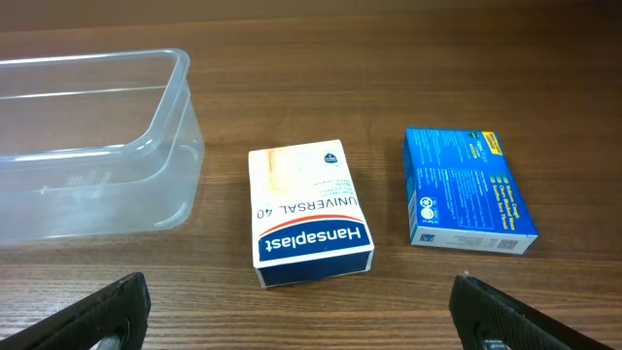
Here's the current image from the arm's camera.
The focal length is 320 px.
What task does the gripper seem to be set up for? Putting boxes into a container
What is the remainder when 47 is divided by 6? 5
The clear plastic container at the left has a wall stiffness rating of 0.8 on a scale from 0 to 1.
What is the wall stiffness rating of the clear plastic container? 0.8
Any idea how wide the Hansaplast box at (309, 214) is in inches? Around 3.0 inches, I'd say.
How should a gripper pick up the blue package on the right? Grip it gently by two opposite sides so the packaging isn't crushed.
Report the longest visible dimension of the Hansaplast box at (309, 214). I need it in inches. My estimate is 4.3 inches.
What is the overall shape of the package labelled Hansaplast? A rectangular box
